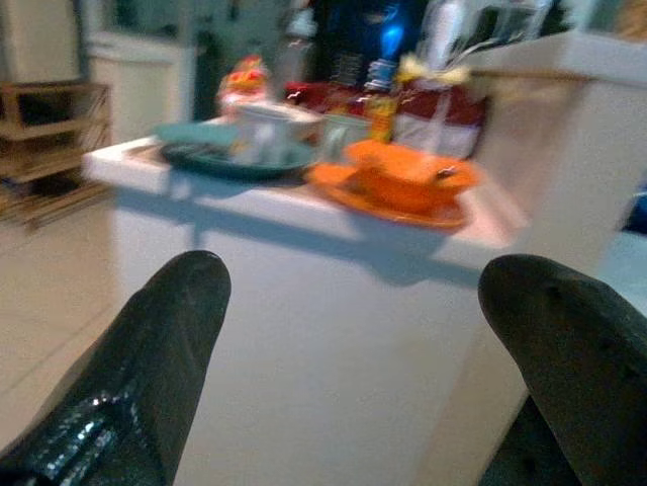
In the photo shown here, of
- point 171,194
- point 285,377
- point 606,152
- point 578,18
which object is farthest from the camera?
point 578,18

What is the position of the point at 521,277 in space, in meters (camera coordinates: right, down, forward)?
(0.042, 0.008, 0.087)

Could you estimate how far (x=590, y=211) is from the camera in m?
0.437

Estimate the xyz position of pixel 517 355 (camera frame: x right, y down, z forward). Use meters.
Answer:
(0.042, 0.025, 0.089)

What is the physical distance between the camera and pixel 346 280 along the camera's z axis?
537 millimetres

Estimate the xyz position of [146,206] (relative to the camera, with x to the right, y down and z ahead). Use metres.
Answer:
(-0.236, -0.045, 0.539)

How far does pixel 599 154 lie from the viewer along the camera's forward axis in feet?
1.360

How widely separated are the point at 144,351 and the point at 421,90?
2.581 ft

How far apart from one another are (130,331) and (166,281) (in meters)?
0.014

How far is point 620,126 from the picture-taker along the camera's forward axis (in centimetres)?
40.2

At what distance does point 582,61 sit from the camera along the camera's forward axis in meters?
0.392

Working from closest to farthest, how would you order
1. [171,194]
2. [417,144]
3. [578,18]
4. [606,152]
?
1. [606,152]
2. [171,194]
3. [417,144]
4. [578,18]

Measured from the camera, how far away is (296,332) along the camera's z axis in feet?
1.920

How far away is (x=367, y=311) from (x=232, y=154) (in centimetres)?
27.6

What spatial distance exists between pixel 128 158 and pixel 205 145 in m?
0.121

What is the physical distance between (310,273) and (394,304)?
0.117 meters

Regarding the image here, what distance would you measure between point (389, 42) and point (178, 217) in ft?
2.126

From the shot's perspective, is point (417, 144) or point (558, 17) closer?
point (417, 144)

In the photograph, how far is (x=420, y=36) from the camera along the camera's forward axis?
2.953 feet

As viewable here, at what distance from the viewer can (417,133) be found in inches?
29.99

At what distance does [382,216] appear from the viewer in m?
0.464

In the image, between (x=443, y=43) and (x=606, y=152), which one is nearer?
(x=606, y=152)

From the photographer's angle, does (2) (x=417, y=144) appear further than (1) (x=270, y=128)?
Yes
